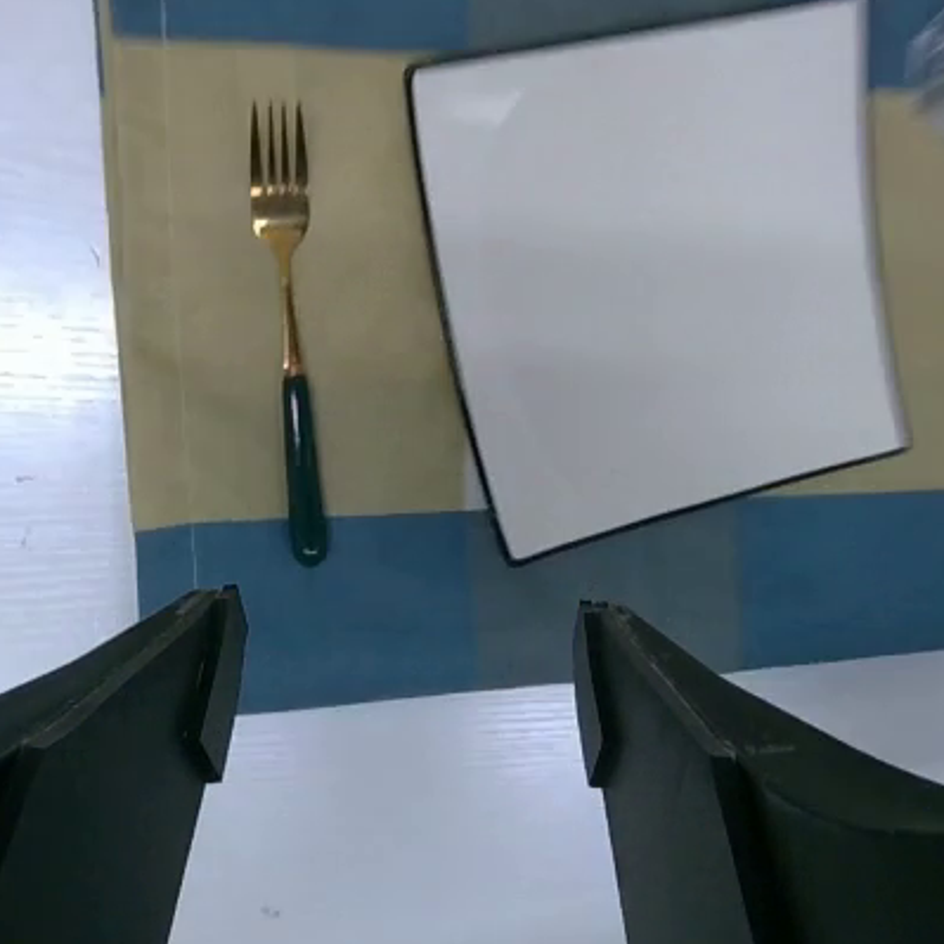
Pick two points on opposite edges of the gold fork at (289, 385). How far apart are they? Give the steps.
True size ≈ 18.7 cm
Endpoints: (274, 114), (300, 560)
Apparent size = √((300 − 274)² + (560 − 114)²) = 447 px
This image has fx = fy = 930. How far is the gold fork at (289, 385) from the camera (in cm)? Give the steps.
Depth = focal length × true size / apparent size = 930 × 18.7 / 447 = 38.9 cm
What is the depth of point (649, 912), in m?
0.11
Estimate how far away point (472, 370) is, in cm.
41.3
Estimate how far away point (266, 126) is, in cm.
37.9
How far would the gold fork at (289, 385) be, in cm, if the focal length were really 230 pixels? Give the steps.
Depth = focal length × true size / apparent size = 230 × 18.7 / 447 = 9.6 cm
